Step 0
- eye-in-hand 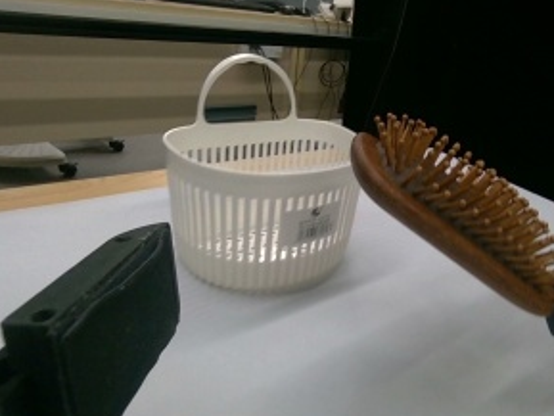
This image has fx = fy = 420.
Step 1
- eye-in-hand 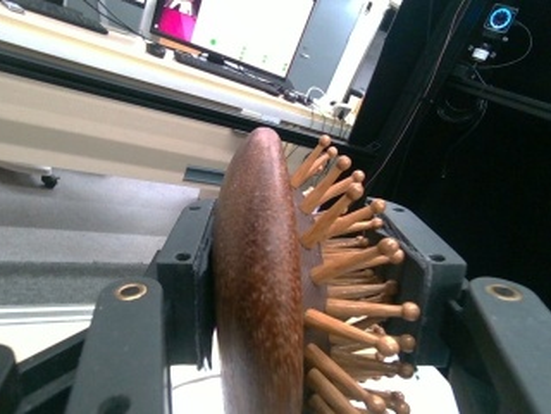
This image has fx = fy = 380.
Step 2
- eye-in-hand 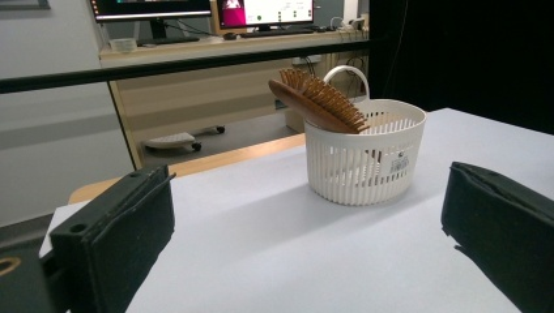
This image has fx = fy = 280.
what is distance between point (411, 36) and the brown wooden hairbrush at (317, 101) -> 137.7cm
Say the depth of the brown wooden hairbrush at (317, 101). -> 29.1cm
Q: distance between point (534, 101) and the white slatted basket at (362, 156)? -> 129.9cm
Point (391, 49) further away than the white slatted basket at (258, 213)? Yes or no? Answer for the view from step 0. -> yes
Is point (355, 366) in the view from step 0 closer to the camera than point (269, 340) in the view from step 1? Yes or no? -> no
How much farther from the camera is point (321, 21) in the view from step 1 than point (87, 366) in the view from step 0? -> 431.7cm
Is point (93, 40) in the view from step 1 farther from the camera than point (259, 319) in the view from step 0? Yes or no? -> yes
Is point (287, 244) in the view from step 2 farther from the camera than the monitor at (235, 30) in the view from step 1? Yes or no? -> no
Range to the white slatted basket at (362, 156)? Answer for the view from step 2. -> 32.0cm
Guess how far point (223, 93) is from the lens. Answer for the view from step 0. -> 156.8cm
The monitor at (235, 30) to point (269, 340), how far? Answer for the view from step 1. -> 162.2cm
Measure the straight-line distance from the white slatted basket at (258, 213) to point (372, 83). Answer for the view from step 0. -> 133.0cm
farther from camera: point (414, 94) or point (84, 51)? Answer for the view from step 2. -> point (414, 94)
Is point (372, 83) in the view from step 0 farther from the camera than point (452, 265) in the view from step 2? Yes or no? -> yes
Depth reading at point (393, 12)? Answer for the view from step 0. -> 136.6cm
